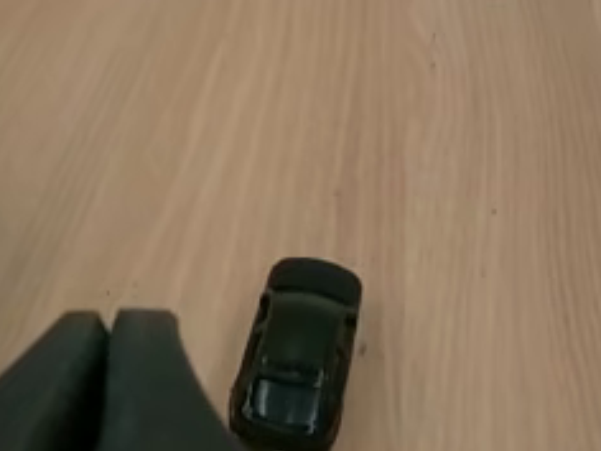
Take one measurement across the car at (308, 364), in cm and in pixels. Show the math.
Real size ≈ 2.6 cm
Opposite edges: (245, 349), (346, 374)
Size in pixels = √((346 − 245)² + (374 − 349)²) = 104 px
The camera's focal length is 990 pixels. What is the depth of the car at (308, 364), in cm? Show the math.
Depth = focal length × real size / size in pixels = 990 × 2.6 / 104 = 24.8 cm
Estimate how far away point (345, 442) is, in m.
0.253
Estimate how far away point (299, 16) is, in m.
0.424
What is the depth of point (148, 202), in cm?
32.4
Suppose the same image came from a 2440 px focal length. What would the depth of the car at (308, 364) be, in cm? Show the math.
Depth = focal length × real size / size in pixels = 2440 × 2.6 / 104 = 61.0 cm
